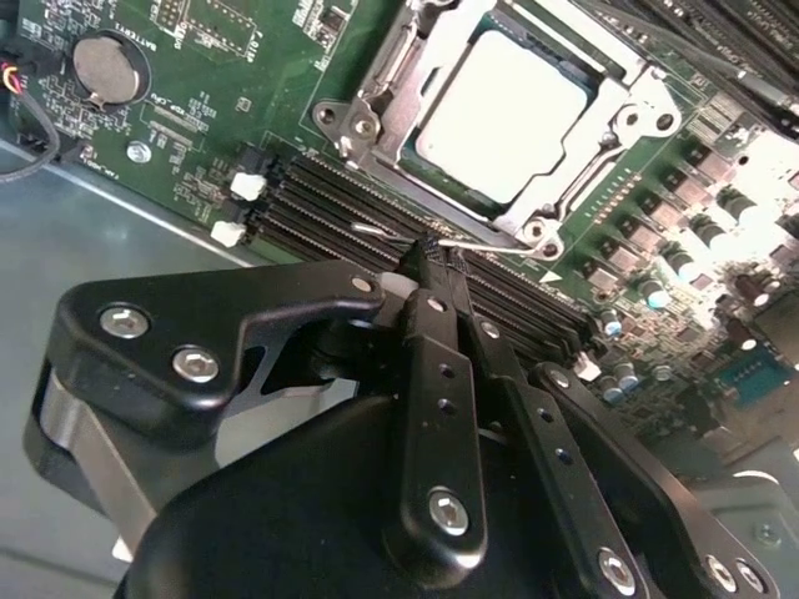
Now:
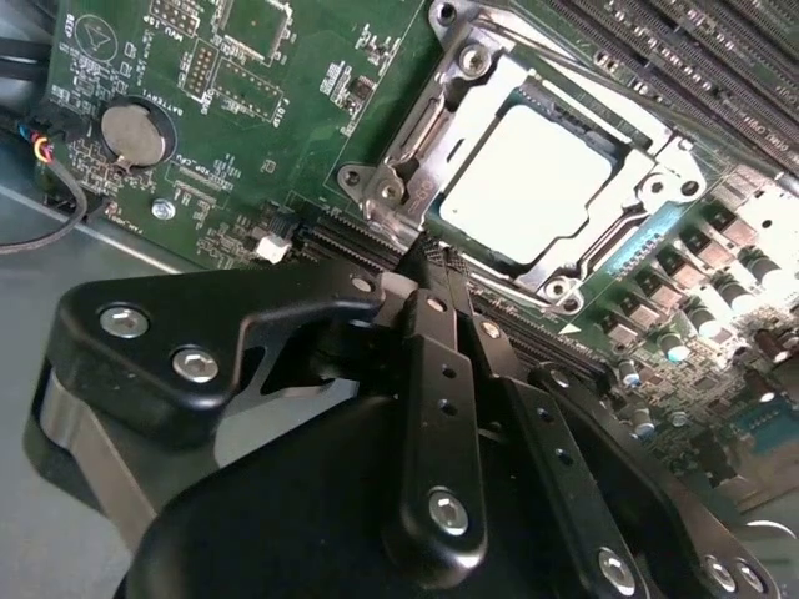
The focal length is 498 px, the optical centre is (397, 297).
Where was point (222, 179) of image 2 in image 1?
[198, 119]
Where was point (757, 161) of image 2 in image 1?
[731, 92]
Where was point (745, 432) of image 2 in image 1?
[730, 386]
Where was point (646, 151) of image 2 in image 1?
[620, 81]
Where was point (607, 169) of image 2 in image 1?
[582, 99]
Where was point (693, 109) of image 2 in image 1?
[666, 36]
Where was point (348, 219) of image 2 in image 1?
[325, 160]
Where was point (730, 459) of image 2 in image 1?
[715, 413]
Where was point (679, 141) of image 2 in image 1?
[653, 70]
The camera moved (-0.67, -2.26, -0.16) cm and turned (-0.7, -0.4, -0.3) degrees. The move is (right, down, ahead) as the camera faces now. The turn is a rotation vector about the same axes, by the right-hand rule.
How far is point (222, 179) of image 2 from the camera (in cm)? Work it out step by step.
Match in image 1: (198, 119)
Lens distortion: small
With the camera's turn undone = (198, 119) rotated by (0.7, 0.4, 0.3) degrees = (202, 112)
Shift in y = 112 − 179 = -67 px
Pixels from centre = 112 − 297 = -185 px
Depth = (focal length × move down − pixels from centre × move ahead) / shift = (498 × (-2.26) − (-185) × (-0.16)) / (-67) = (-1125.48 − 29.6) / (-67) = -1155.08 / (-67) = 17.2 cm
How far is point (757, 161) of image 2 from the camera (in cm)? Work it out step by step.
Match in image 1: (731, 92)
Lens distortion: small
With the camera's turn undone = (731, 92) rotated by (0.7, 0.4, 0.3) degrees = (739, 86)
Shift in y = 86 − 161 = -75 px
Pixels from centre = 86 − 297 = -211 px
Depth = (focal length × move down − pixels from centre × move ahead) / shift = (498 × (-2.26) − (-211) × (-0.16)) / (-75) = (-1125.48 − 33.76) / (-75) = -1159.24 / (-75) = 15.5 cm
